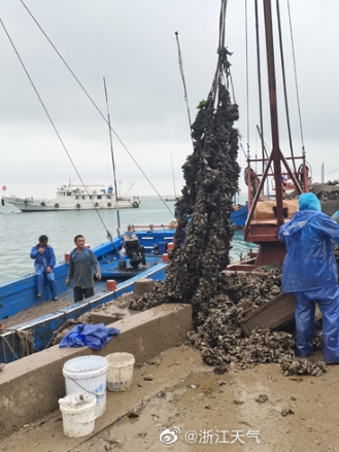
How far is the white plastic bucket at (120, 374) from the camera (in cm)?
378.1
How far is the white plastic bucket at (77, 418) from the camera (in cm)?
306.8
